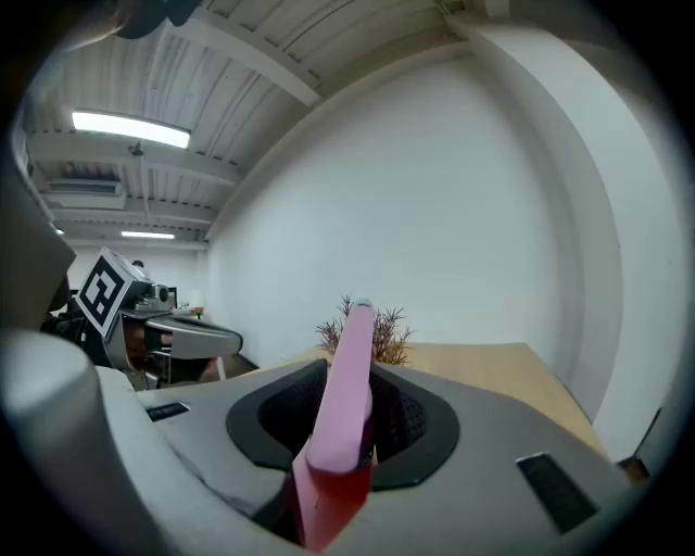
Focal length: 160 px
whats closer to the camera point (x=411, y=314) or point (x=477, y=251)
point (x=477, y=251)
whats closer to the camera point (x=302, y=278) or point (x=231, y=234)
point (x=302, y=278)
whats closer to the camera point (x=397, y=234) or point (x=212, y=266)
point (x=397, y=234)
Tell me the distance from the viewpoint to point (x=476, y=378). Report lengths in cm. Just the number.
42.1
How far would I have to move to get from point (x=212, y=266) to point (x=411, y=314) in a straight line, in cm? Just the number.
405.0
